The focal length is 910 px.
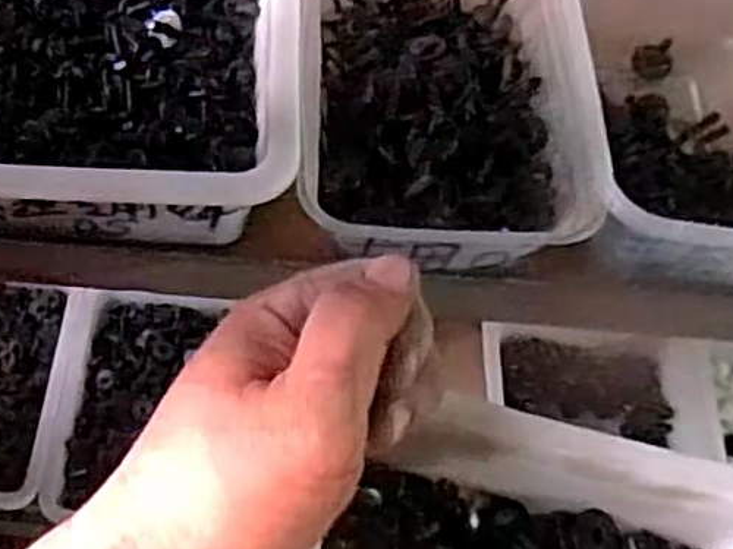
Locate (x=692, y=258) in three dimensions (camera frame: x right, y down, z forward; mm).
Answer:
(122, -7, 388)

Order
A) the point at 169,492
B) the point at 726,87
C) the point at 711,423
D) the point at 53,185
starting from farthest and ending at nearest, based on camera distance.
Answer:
the point at 711,423, the point at 726,87, the point at 53,185, the point at 169,492

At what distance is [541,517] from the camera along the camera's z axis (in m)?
0.359

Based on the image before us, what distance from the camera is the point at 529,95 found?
42.2 centimetres

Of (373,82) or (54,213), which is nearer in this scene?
(54,213)

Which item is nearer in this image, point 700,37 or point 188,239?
point 188,239

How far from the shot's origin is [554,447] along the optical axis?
34.4cm

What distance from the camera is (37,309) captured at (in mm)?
831

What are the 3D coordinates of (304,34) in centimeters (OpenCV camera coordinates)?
(-2.8, -10.6, 40.2)

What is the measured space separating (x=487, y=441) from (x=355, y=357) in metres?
0.087

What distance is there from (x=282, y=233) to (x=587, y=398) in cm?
57.6

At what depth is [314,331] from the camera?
0.910 ft

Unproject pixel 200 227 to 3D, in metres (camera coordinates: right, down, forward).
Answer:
(-0.072, -0.020, 0.385)

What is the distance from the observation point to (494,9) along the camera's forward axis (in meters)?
0.454

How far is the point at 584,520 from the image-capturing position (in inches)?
14.26

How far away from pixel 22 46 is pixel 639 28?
0.305 m

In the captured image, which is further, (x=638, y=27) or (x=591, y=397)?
(x=591, y=397)

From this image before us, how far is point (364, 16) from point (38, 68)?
0.158 metres

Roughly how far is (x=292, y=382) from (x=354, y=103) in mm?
169

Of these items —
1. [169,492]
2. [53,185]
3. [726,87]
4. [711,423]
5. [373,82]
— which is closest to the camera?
[169,492]

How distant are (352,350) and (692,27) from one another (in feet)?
0.997

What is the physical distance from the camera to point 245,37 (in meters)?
0.436

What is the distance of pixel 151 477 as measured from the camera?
0.882 ft
